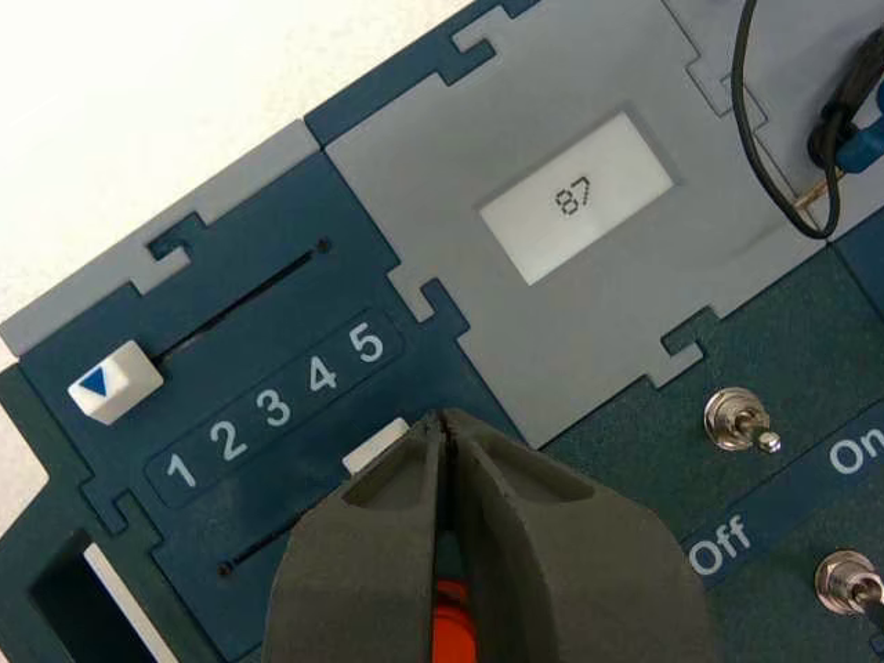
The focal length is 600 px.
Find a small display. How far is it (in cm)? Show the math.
Location: (569, 203)
Opposite edges: (504, 248), (650, 147)
Size in the image = sqrt((650 - 504)^2 + (248 - 147)^2) = 178 px
True size ≈ 4.8 cm
Distance = focal length * true size / size in the image = 600 * 4.8 / 178 = 16.2 cm
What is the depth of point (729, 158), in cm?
16.2
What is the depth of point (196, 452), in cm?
15.8
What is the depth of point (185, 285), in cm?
15.9
